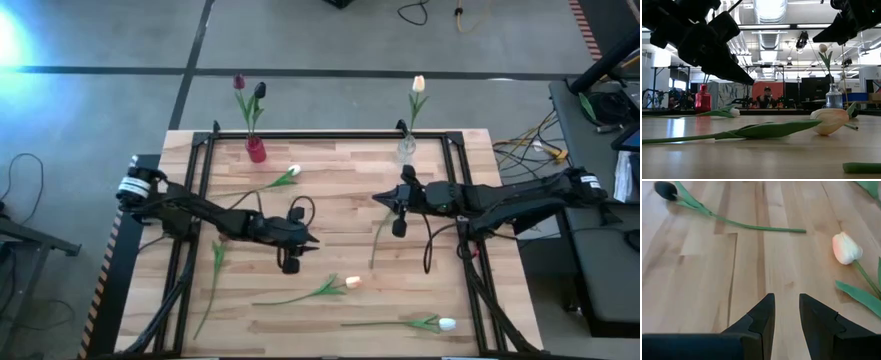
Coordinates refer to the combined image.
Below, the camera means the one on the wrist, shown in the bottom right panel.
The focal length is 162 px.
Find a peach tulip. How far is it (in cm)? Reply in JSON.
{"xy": [846, 248], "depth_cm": 21.0}
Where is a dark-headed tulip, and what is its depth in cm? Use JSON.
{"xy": [664, 190], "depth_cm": 32.3}
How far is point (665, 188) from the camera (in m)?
0.322
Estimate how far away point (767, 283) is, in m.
0.212
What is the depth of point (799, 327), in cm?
17.6
